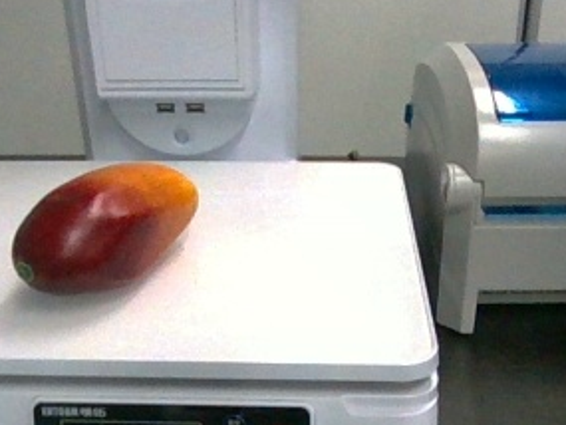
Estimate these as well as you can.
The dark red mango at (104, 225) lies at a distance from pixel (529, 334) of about 31.0cm.
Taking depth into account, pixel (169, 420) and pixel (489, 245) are 25.6cm apart.
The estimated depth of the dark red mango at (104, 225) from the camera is 40.6cm.
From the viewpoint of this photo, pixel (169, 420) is 36.7cm away.
